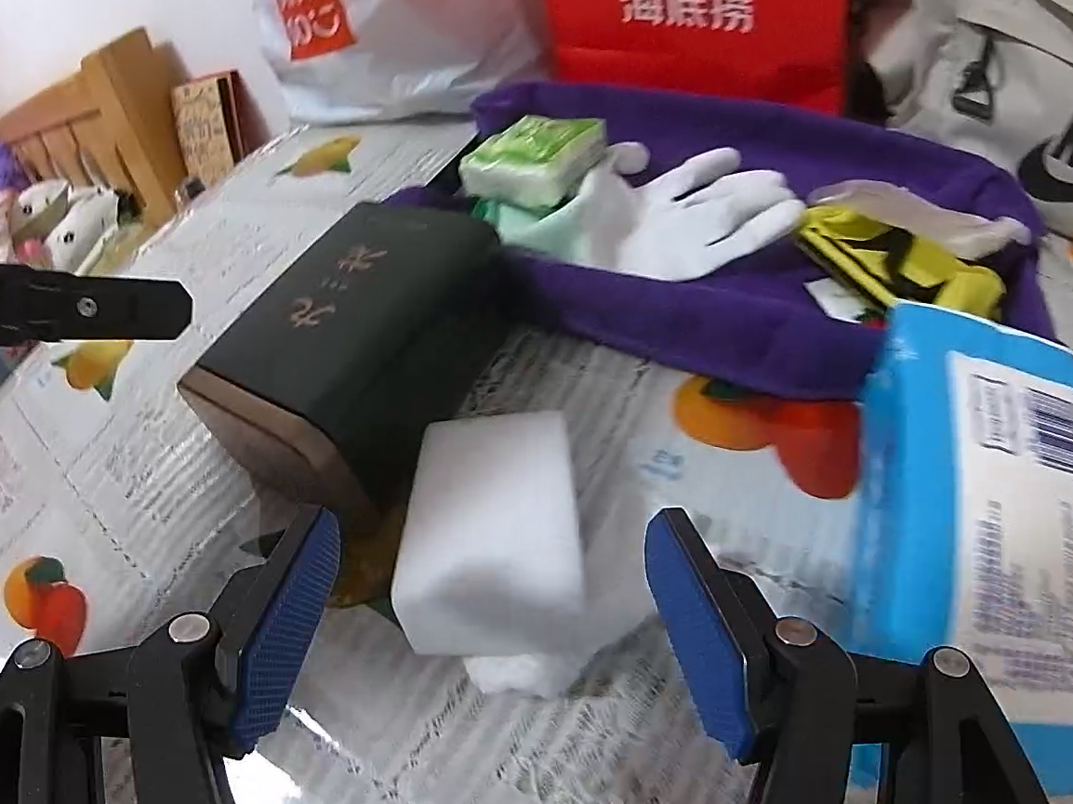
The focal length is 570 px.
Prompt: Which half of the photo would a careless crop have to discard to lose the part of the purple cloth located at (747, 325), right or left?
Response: right

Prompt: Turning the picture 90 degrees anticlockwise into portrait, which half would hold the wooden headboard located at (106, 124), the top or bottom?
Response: bottom

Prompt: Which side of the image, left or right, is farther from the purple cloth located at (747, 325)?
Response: left

